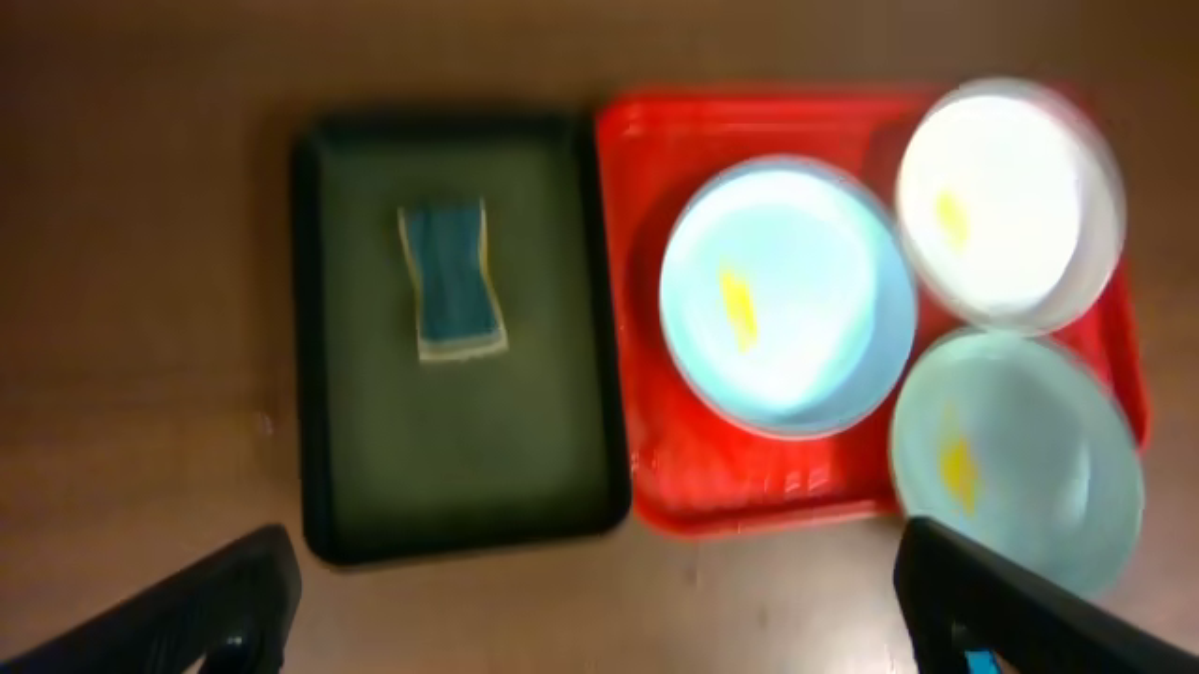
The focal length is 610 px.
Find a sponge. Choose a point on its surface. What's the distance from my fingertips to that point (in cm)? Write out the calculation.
Where the fingertips would meet: at (595, 553), depth ≈ 9.5 cm
Sponge: at (452, 283), depth ≈ 37.8 cm
Forward = object depth − fingertip depth = 37.8 − 9.5 = 28.3 cm
Right of the fingertips ≈ -9.2 cm
Down from the fingertips ≈ -6.8 cm
Total distance = √(forward² + right² + down²) = √(28.3² + (-9.2)² + (-6.8)²) = 30.5 cm
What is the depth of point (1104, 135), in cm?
51.0
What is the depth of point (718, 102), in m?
0.44
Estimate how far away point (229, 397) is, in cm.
37.3
